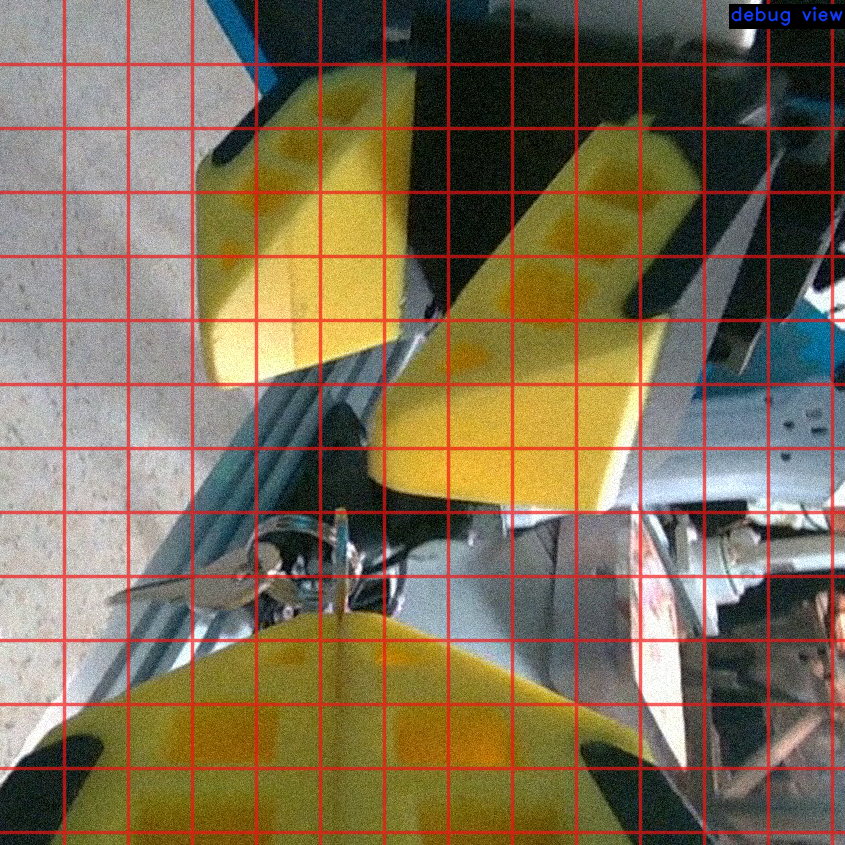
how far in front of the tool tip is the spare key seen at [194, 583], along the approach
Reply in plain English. Still 10.1 inches.
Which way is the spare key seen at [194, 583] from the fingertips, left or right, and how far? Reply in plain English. 3.2 inches left, approximately.
